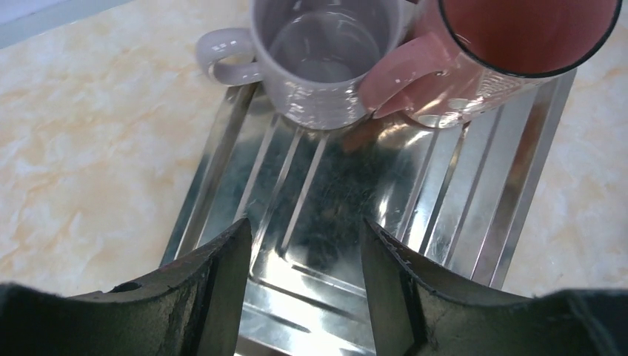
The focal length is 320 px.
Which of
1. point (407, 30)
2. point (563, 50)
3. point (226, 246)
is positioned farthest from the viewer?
point (407, 30)

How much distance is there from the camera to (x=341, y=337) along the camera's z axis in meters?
0.257

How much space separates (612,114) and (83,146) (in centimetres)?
44.6

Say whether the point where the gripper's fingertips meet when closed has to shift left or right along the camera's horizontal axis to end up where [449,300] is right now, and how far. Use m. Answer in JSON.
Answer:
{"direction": "right", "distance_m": 0.029}

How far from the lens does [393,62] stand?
15.9 cm

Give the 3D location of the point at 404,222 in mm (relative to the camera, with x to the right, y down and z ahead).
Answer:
(74, 34, 261)

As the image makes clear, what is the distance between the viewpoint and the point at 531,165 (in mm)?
258

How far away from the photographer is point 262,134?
0.265 metres

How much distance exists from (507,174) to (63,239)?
1.222 feet

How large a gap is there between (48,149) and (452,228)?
0.345 meters

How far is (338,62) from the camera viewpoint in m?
0.265

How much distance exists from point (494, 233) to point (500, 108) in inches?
4.05

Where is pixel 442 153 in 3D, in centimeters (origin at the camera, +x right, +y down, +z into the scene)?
(10.6, -2.2, 26.3)

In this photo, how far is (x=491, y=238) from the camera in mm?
258

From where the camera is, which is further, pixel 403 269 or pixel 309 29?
pixel 309 29

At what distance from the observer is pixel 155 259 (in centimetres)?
26.3

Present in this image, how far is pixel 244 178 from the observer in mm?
264

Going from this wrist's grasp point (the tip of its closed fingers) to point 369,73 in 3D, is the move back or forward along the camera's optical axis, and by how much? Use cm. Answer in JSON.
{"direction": "forward", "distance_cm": 2.1}

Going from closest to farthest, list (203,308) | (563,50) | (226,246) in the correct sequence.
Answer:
(203,308) → (226,246) → (563,50)

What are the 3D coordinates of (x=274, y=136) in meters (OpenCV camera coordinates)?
(-0.033, -0.036, 0.265)

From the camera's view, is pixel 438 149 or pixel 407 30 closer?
pixel 407 30

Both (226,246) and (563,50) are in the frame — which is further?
(563,50)

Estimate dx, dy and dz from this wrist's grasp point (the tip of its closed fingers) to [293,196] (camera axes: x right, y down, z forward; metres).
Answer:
(-0.013, -0.007, 0.114)

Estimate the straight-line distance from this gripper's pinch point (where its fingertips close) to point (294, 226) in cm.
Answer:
11.5

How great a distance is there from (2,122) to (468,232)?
1.317 feet

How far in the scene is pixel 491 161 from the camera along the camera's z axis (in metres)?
0.262

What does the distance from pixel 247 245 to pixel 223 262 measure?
0.039 meters
